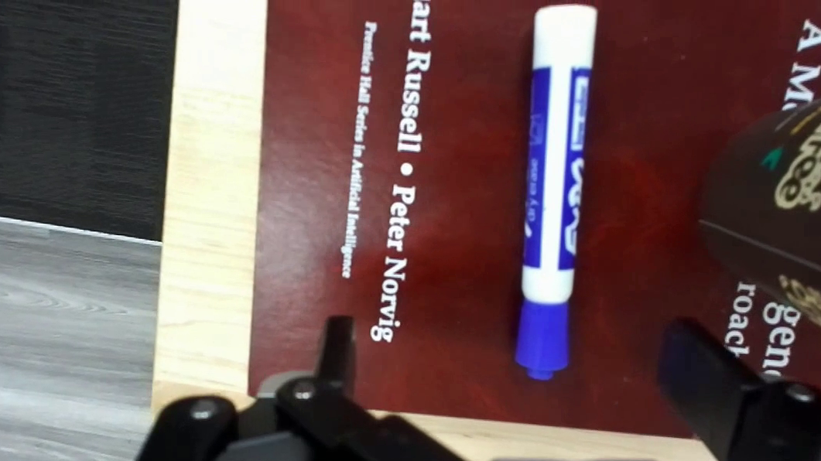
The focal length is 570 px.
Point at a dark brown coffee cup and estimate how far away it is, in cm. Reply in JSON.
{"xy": [806, 209], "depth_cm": 13.7}
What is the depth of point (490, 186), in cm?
20.2
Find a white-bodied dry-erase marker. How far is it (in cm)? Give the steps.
Location: (551, 186)
Endpoints: (527, 189), (580, 194)
Span in pixels = √((580 − 527)² + (194 − 189)²) = 53 px
Physical span ≈ 1.7 cm
Distance = focal length × physical span ÷ span in pixels = 570 × 1.7 ÷ 53 = 18.3 cm
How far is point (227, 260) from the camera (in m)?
0.244
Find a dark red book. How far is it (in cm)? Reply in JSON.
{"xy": [637, 231], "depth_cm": 20.5}
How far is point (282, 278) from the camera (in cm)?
21.1
